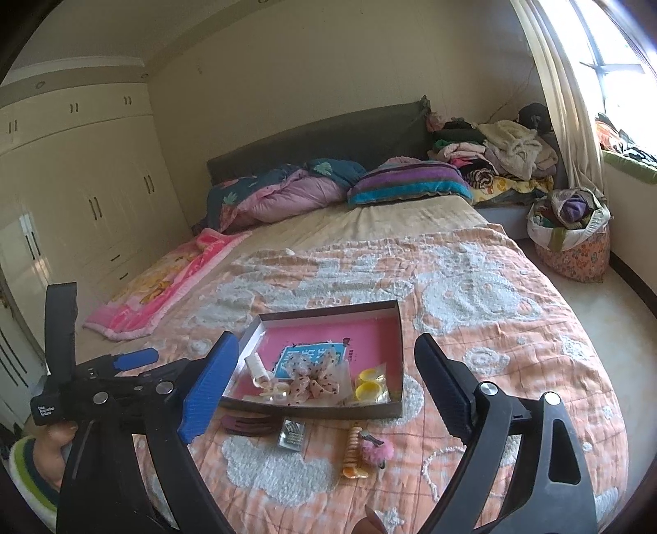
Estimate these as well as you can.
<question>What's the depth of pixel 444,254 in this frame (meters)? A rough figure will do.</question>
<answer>0.63 meters</answer>
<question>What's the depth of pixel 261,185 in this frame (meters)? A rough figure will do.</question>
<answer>1.43 meters</answer>
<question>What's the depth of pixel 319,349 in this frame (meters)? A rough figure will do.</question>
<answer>0.44 meters</answer>
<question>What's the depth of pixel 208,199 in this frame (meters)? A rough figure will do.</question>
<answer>1.52 meters</answer>
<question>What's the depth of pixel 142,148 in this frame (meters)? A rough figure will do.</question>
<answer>2.09 meters</answer>
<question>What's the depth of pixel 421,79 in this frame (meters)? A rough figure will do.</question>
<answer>1.63 meters</answer>
